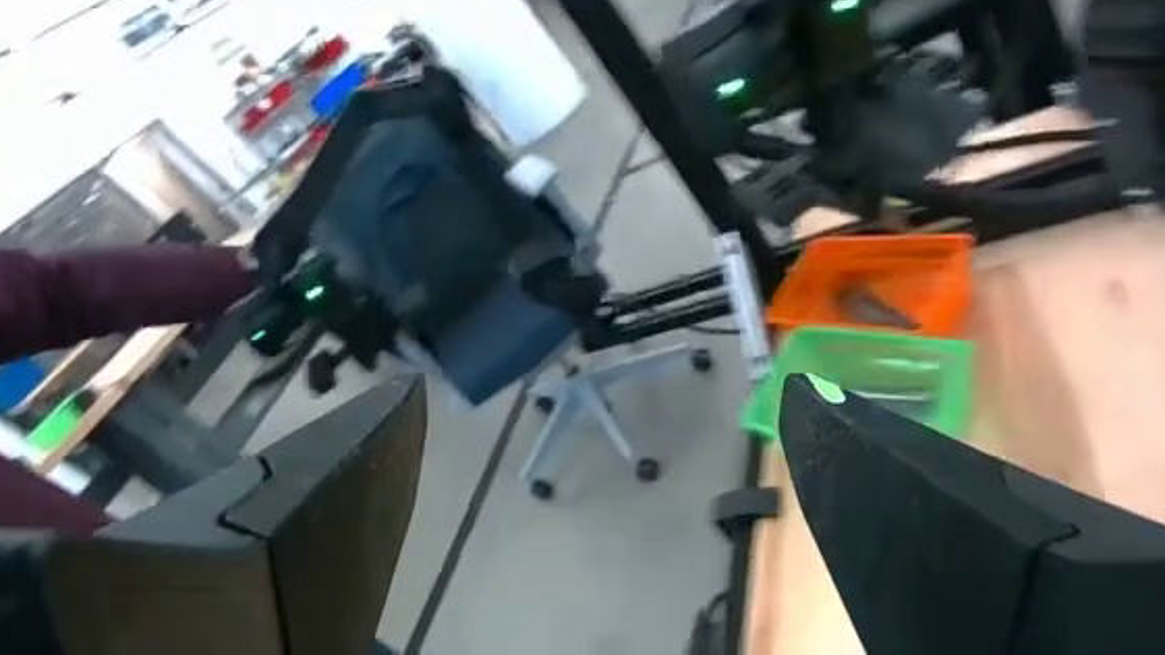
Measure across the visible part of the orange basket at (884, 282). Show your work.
Actual span ~ 16.1 cm
Edges: (782, 283), (969, 286)
Apparent span = sqrt((969 - 782)**2 + (286 - 283)**2) = 187 px
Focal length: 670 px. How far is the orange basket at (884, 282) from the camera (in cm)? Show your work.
Depth = focal length * actual span / apparent span = 670 * 16.1 / 187 = 57.7 cm
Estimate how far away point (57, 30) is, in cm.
426.6
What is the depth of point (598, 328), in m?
0.882
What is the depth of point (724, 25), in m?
0.402
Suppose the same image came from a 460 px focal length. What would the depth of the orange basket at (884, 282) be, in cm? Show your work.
Depth = focal length * actual span / apparent span = 460 * 16.1 / 187 = 39.6 cm
